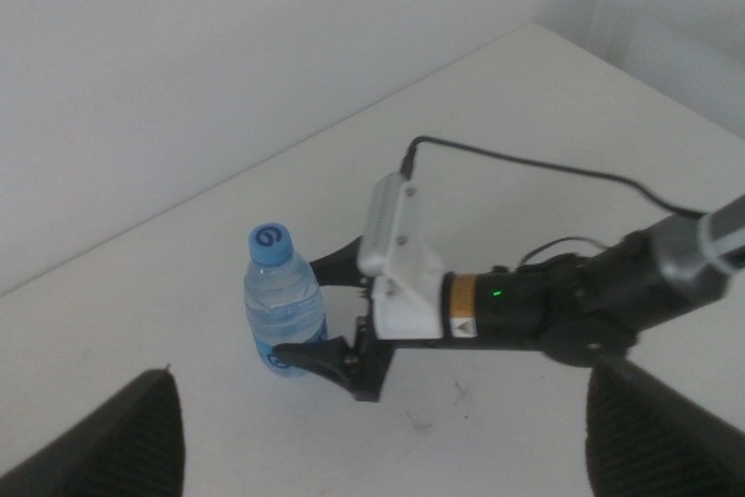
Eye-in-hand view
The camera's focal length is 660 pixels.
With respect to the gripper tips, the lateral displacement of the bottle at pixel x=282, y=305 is 65 millimetres to the left.
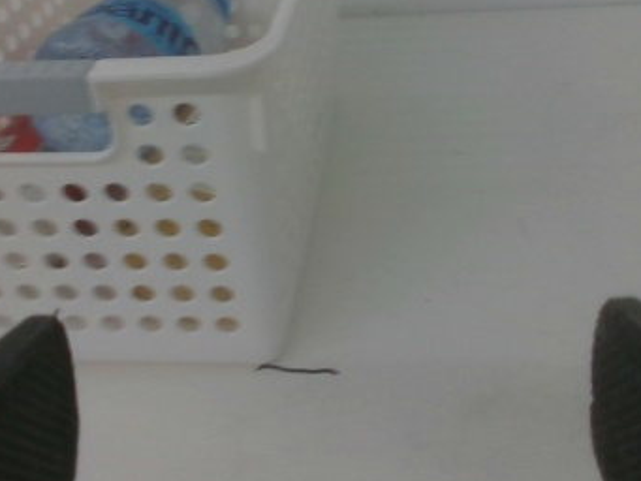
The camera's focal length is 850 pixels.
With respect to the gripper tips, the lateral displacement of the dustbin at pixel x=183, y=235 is 46 millimetres to the left.
